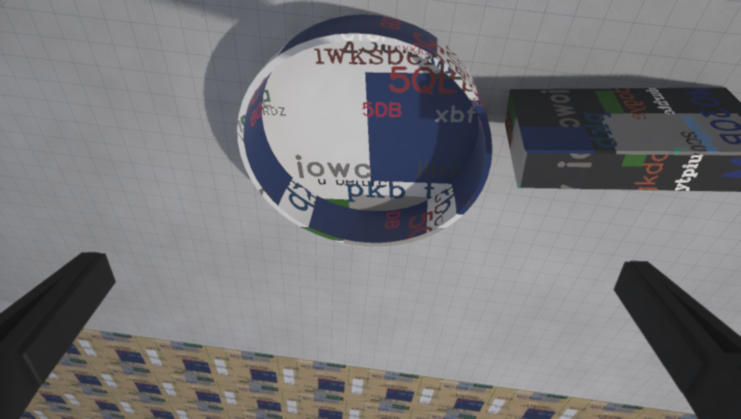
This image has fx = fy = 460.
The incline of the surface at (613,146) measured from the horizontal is 89°.
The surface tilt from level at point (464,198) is 87°.
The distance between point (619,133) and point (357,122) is 10.4 cm.
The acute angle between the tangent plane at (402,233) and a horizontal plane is 88°.
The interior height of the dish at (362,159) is 2.2 cm.
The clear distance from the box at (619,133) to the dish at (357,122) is 0.7 cm.
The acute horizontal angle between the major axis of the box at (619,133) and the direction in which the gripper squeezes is 5°.
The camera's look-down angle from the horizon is 47°.
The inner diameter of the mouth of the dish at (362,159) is 10.1 cm.
